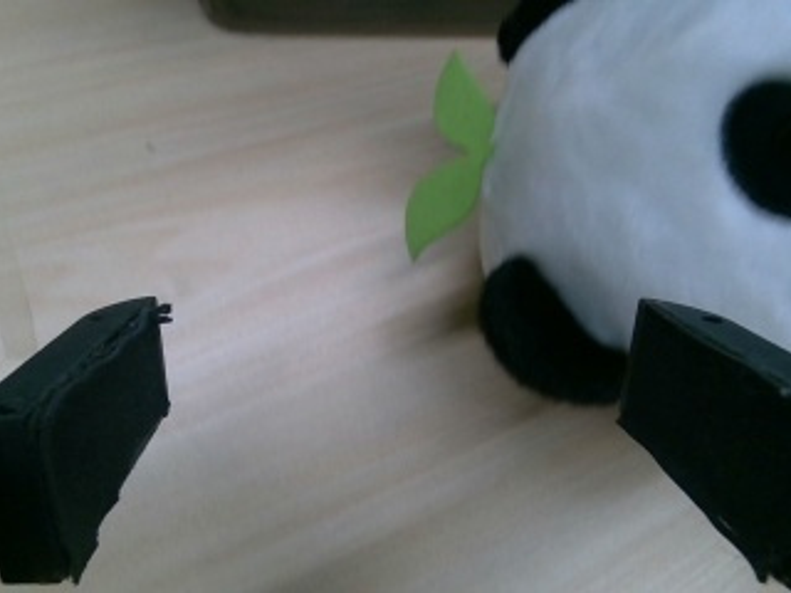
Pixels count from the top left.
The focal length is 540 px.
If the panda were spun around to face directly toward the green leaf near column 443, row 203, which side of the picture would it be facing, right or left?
left
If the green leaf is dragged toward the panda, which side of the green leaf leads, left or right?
right
